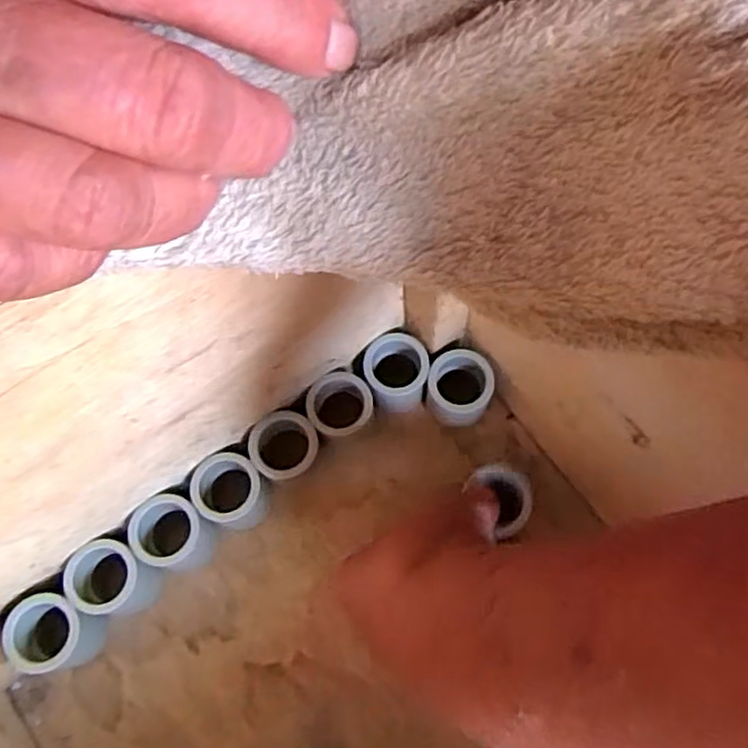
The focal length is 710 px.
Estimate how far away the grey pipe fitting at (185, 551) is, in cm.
33.1
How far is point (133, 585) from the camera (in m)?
0.310
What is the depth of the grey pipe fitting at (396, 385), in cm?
35.4
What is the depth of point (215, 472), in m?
0.321
